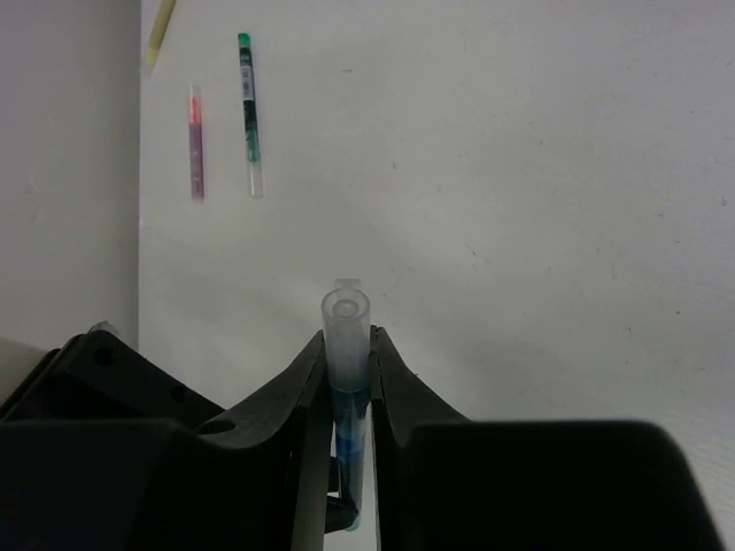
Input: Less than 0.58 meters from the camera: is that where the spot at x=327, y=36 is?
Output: Yep
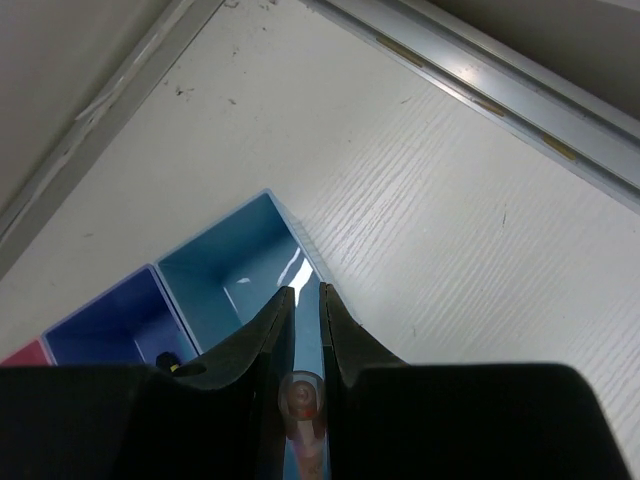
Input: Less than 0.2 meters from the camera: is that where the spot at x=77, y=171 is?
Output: Nope
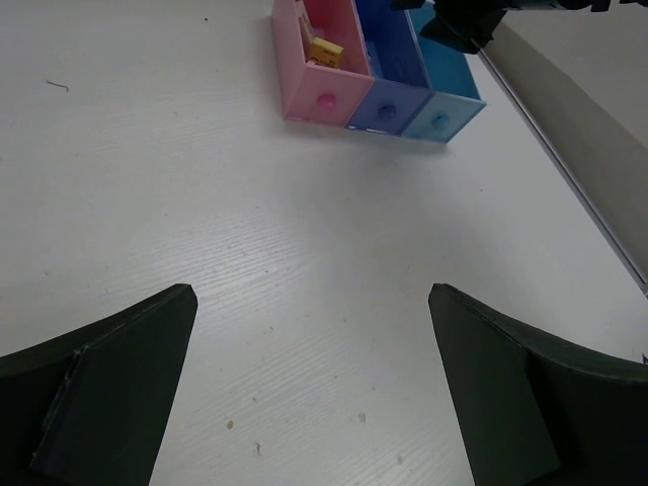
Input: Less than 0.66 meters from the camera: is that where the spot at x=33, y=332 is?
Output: Yep
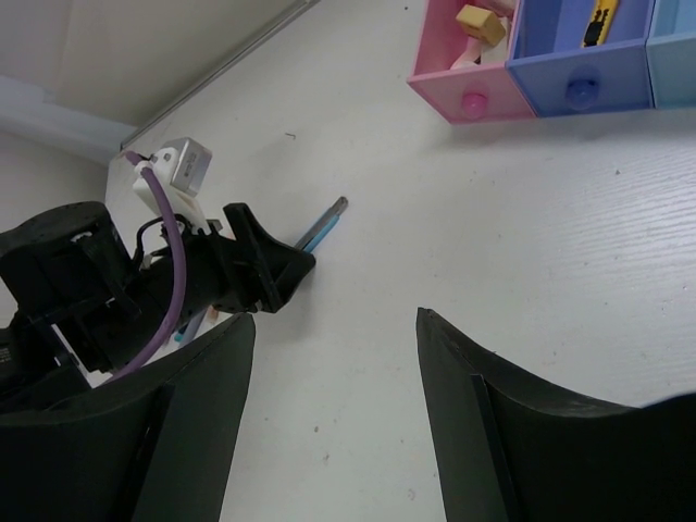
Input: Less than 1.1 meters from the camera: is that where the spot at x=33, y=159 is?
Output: Yep
